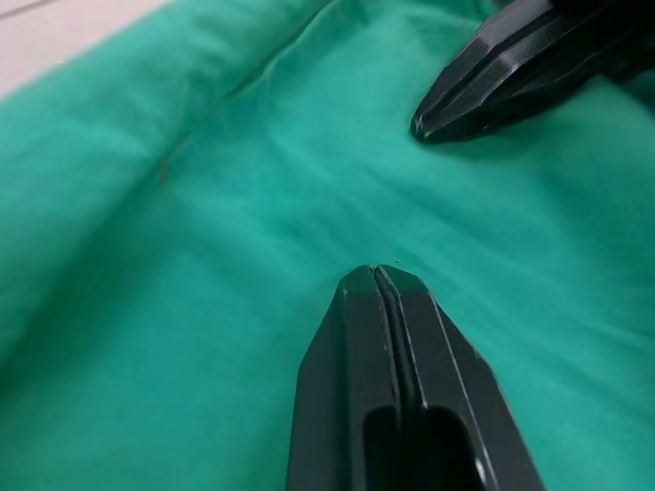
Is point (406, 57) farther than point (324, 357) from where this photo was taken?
Yes

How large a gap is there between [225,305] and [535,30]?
0.12m

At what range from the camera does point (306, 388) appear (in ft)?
0.20

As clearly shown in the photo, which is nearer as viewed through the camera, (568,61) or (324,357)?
(324,357)

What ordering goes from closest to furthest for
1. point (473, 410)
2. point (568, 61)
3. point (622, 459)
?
point (473, 410)
point (622, 459)
point (568, 61)

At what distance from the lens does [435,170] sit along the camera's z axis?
11.4cm

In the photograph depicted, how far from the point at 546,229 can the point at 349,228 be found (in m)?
0.05

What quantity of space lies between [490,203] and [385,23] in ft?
0.26

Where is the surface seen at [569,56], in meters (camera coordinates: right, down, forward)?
(0.071, -0.056, 0.118)

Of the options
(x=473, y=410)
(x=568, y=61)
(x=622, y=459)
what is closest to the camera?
(x=473, y=410)

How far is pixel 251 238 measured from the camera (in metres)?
0.10

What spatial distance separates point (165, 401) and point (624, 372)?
0.330 feet

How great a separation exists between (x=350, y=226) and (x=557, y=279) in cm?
5.5

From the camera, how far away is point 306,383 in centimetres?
6.3

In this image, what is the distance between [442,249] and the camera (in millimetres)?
104

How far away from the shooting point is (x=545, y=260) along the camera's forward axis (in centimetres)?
10.5

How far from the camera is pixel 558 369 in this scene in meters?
0.09

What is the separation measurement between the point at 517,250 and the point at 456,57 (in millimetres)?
64

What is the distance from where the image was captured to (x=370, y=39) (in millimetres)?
138

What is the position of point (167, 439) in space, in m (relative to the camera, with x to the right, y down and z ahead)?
(-0.031, 0.037, 0.077)

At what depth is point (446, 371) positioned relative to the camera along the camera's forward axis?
2.41 inches

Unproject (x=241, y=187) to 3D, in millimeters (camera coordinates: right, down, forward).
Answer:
(-22, -15, 104)
